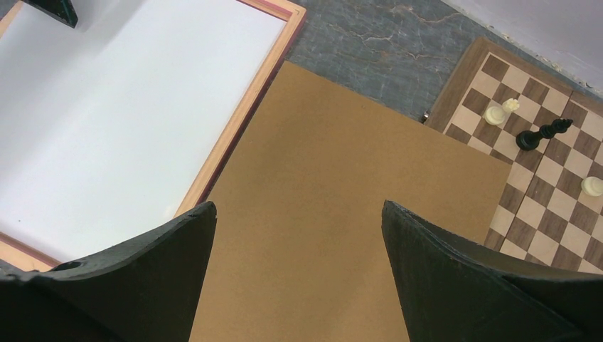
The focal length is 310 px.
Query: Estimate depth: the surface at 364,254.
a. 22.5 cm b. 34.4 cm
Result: b. 34.4 cm
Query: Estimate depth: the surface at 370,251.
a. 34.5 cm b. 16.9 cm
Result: a. 34.5 cm
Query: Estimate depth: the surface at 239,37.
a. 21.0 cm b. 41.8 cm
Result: b. 41.8 cm
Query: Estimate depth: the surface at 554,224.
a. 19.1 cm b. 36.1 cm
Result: b. 36.1 cm
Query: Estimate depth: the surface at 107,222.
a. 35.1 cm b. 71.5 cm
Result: a. 35.1 cm
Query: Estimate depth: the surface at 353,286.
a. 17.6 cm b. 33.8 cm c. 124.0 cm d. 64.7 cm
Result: b. 33.8 cm
